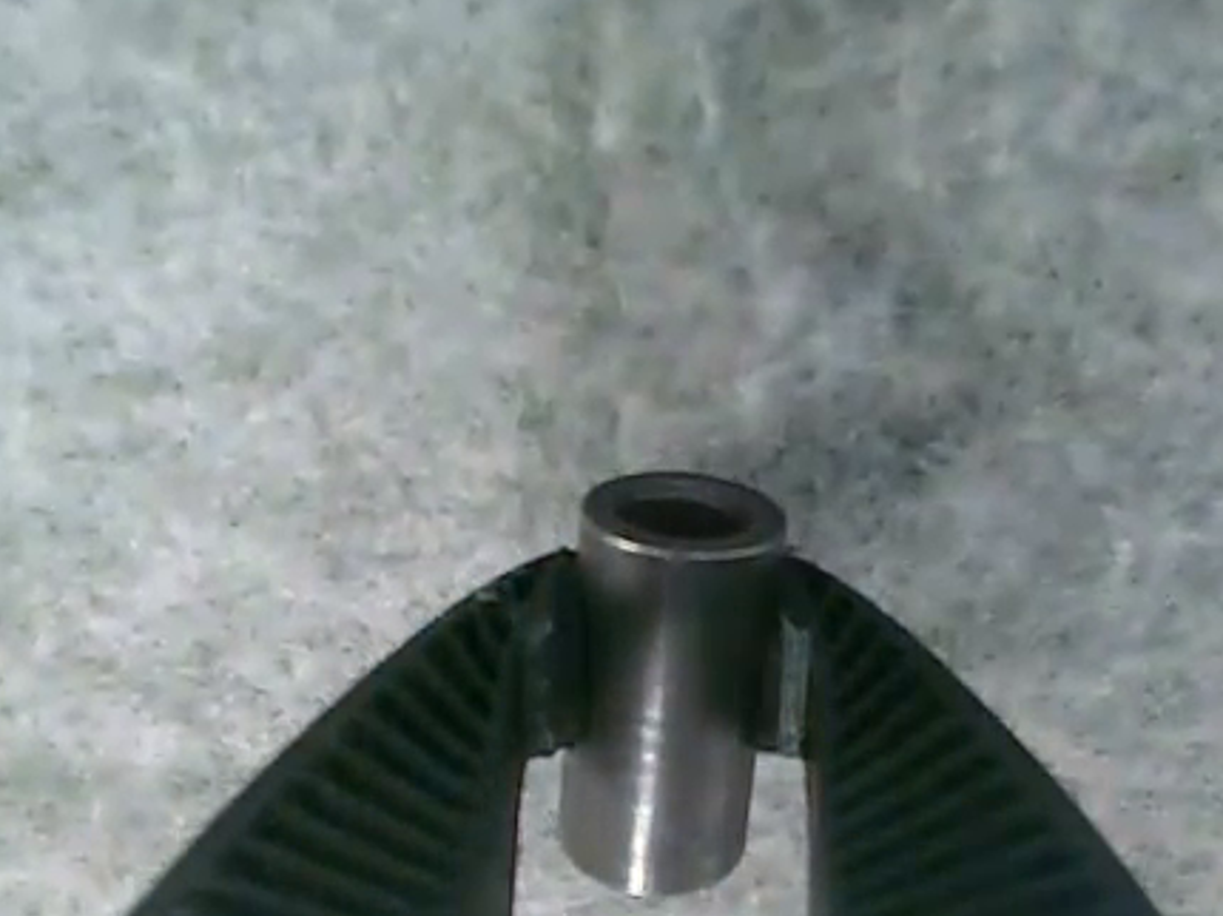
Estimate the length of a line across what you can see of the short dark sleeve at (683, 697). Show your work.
Real span ≈ 4.0 cm
Edge pixels: (665, 894), (705, 475)
Span in pixels = sqrt((705 - 665)^2 + (894 - 475)^2) = 421 px
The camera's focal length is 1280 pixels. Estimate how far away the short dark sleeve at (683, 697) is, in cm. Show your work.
Distance = focal length * real span / span in pixels = 1280 * 4.0 / 421 = 12.2 cm
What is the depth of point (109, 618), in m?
0.144
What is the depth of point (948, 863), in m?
0.089
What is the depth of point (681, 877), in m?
0.122
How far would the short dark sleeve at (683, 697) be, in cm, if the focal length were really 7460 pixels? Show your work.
Distance = focal length * real span / span in pixels = 7460 * 4.0 / 421 = 70.9 cm
